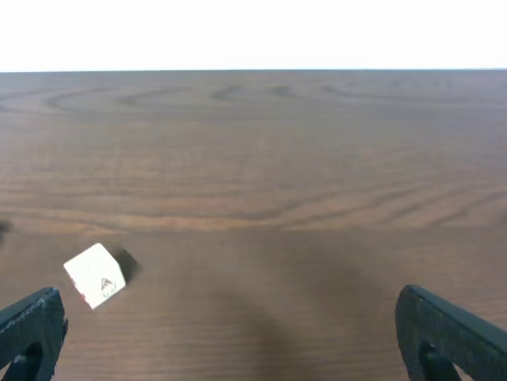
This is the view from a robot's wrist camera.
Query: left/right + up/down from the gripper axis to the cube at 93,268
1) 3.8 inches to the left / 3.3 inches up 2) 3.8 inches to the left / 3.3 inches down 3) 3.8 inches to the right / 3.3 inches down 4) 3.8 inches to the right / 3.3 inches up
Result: 2
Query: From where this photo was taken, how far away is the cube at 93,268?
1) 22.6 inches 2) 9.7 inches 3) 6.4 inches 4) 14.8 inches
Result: 2
